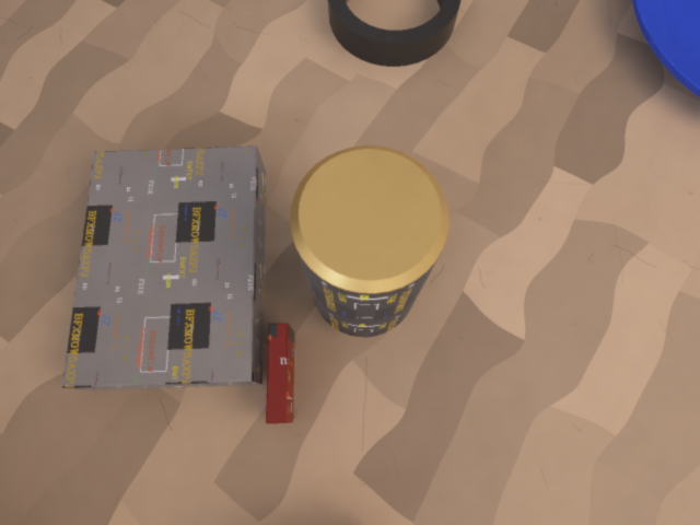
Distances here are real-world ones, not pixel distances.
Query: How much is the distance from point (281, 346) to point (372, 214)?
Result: 10.8 centimetres.
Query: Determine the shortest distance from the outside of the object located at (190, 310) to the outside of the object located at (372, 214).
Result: 3.1 centimetres.
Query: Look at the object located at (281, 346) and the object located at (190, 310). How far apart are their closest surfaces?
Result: 0.8 centimetres.
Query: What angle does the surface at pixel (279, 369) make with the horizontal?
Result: 1°.
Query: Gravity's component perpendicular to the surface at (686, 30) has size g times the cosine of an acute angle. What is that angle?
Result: 0°.
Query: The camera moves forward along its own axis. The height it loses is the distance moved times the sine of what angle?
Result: 73°.
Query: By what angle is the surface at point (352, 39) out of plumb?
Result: 0°.
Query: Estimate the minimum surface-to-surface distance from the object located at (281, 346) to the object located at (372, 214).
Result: 1.9 centimetres.
